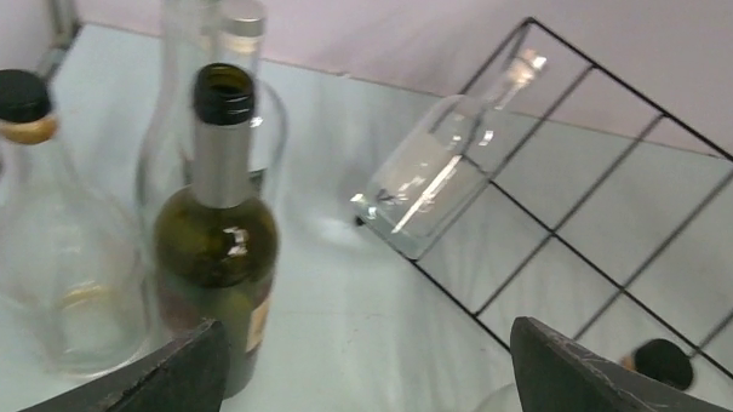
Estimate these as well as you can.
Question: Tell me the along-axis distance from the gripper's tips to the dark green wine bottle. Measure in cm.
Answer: 10.5

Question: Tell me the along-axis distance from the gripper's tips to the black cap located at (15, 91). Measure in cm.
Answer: 13.0

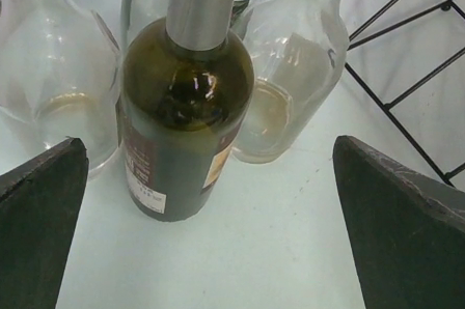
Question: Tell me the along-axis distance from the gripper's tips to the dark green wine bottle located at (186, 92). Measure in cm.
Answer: 5.8

